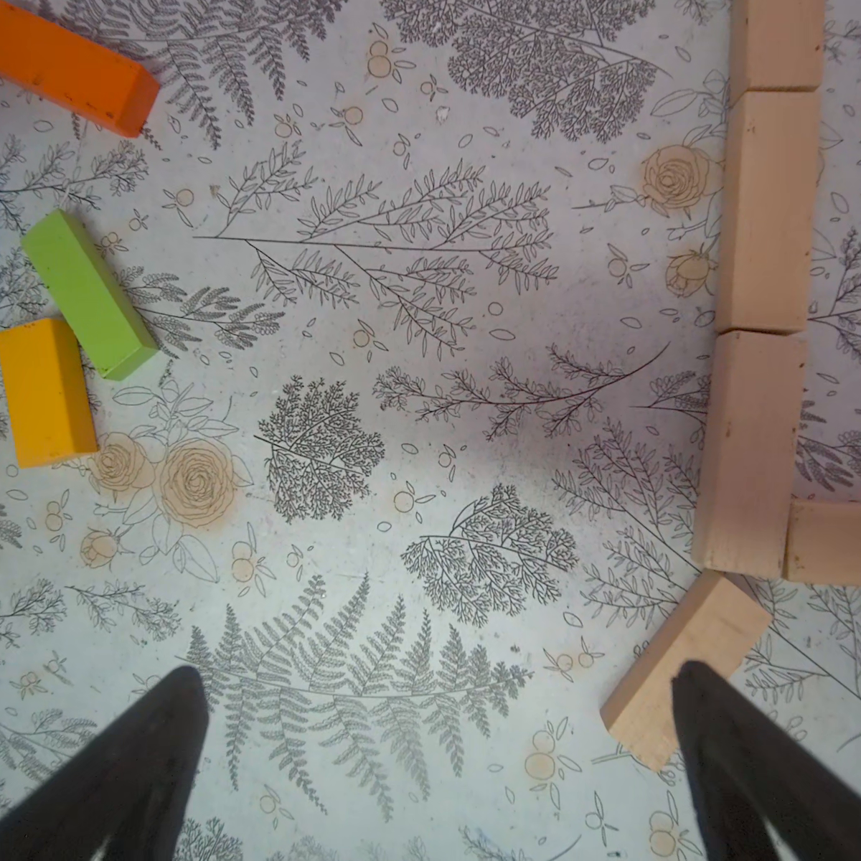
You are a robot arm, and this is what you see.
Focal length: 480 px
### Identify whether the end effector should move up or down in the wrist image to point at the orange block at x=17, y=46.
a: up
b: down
a

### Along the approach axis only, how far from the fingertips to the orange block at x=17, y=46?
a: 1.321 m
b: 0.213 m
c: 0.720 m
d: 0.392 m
b

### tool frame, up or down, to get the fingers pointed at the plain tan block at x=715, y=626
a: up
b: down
b

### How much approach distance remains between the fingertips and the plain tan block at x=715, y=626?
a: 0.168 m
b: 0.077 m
b

